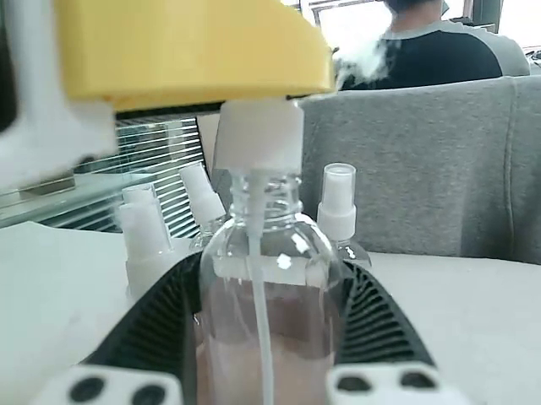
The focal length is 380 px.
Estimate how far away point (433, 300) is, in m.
0.413
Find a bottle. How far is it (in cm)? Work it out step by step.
Position in the image: (273, 273)
Endpoints: (204, 252), (333, 252)
Size in pixels = 333 - 204 = 129 px
Real size: about 4.1 cm
Distance = focal length * real size / size in pixels = 380 * 4.1 / 129 = 12.1 cm
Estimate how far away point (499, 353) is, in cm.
32.8
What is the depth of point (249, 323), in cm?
11.4
